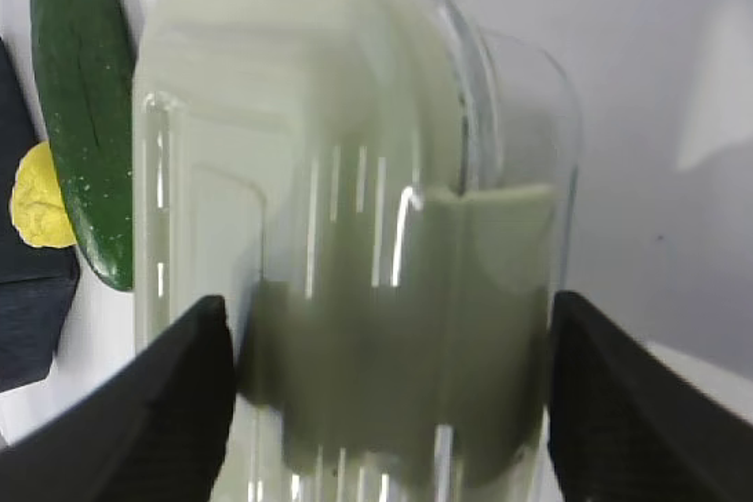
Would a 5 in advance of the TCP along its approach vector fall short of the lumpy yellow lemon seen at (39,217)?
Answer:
yes
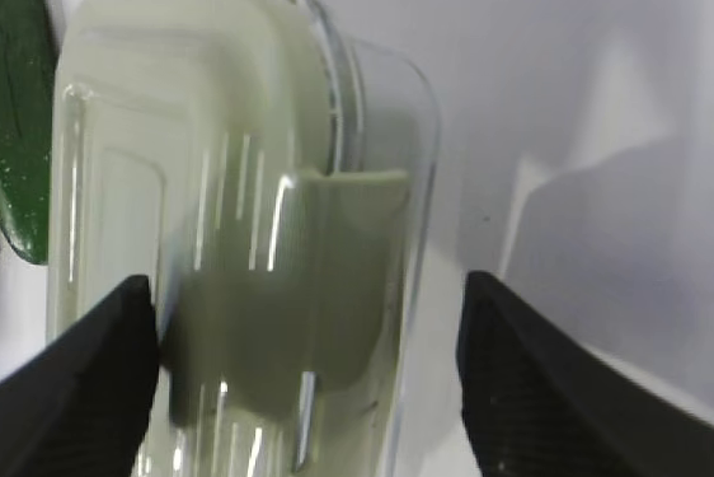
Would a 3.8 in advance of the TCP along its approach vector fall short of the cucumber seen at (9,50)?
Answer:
yes
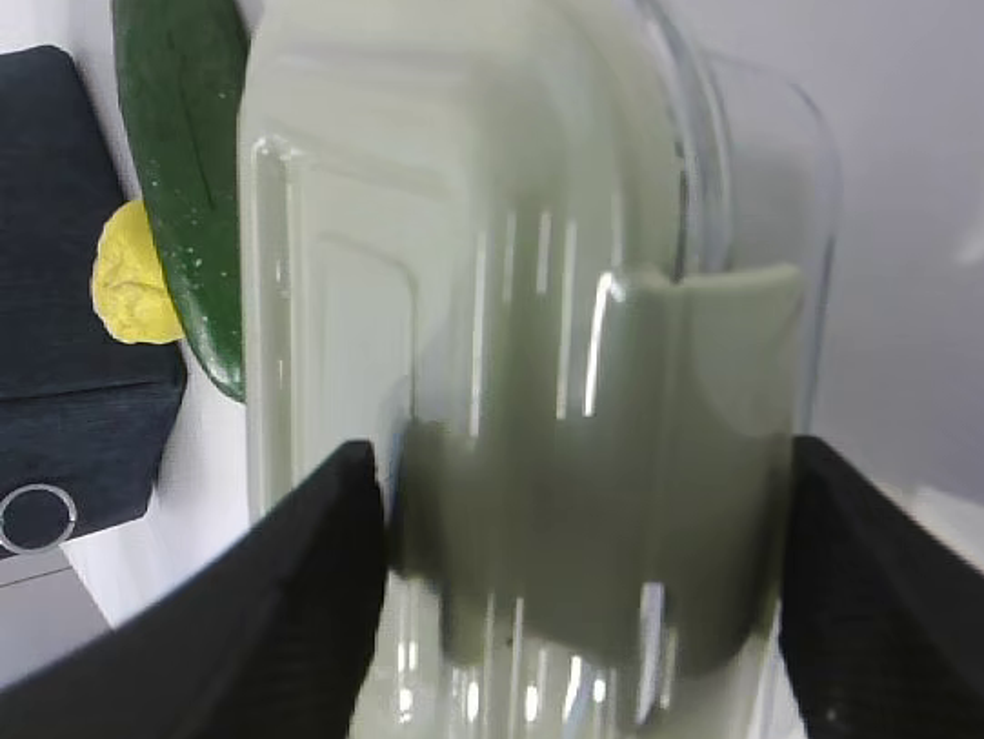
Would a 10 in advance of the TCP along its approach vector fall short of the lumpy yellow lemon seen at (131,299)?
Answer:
no
